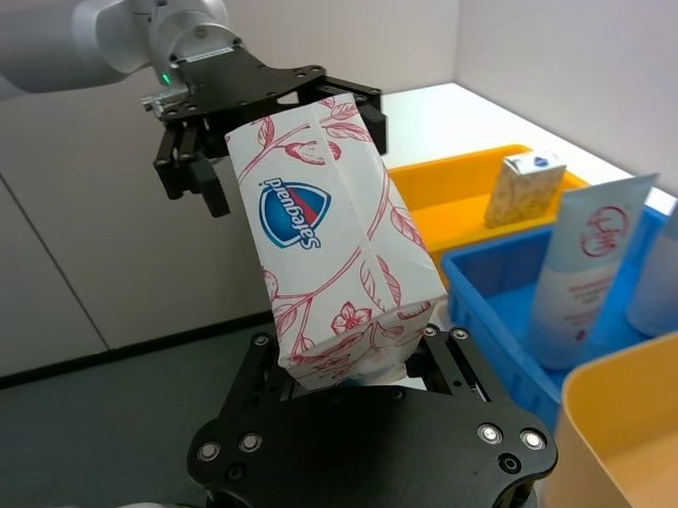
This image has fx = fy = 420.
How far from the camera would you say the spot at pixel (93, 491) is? 102.3cm.
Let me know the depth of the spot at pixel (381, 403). 12.1cm.
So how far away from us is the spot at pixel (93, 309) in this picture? 118.7cm.
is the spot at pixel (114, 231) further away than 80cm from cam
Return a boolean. True
